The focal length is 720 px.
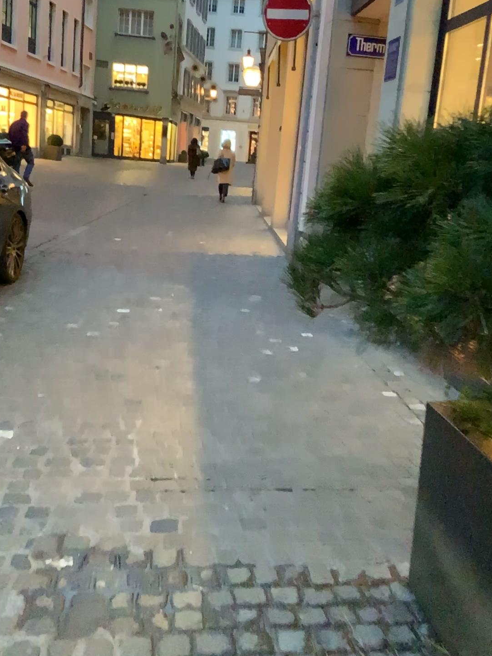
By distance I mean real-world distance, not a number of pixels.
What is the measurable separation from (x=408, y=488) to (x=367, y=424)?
27.8 inches

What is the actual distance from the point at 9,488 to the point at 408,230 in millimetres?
1830

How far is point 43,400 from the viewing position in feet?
12.0

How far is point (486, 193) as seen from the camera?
5.10 feet

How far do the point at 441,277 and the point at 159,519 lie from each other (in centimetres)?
153

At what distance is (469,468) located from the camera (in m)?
1.81

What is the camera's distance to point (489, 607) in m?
1.72

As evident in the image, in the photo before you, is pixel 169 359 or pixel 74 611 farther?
pixel 169 359

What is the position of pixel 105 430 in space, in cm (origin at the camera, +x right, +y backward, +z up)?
(-64, -330, -46)

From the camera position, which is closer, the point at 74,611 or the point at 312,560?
the point at 74,611

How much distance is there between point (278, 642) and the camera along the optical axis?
199 cm

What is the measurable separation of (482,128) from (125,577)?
63.7 inches

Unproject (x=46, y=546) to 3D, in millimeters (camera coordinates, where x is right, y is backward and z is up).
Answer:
(-633, -2349, -696)

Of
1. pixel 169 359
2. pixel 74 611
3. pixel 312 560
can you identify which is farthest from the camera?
pixel 169 359

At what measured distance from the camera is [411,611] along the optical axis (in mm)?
2137

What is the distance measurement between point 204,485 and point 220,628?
32.8 inches

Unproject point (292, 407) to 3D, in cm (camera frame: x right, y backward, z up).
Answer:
(24, -375, -41)

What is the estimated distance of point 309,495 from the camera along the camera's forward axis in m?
2.80

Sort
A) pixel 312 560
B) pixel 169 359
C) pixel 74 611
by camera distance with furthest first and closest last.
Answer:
pixel 169 359, pixel 312 560, pixel 74 611

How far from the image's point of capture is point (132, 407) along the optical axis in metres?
3.61

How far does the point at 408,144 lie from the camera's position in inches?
67.0

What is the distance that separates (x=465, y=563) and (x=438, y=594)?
25cm
